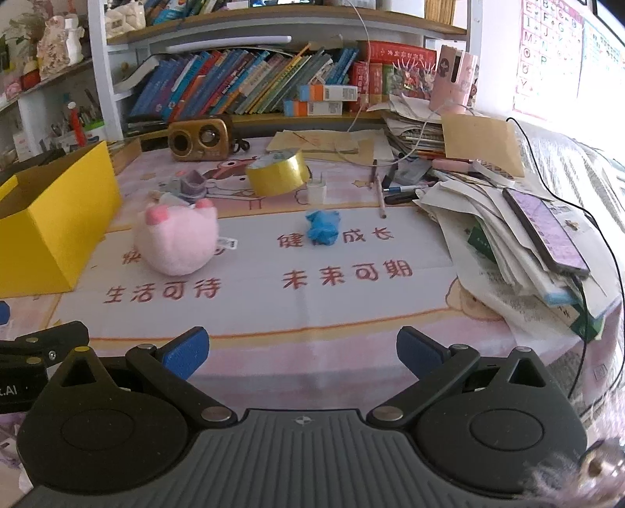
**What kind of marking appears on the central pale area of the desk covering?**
It bears reddish-brown Chinese characters.

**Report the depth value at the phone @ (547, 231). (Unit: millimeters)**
About 246 mm.

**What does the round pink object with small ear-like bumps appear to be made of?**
It appears to be made of soft plush fabric.

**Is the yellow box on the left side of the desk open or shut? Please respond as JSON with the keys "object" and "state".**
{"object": "yellow box", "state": "open"}

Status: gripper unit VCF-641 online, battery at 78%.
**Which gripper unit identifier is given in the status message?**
The gripper unit identifier is VCF-641.

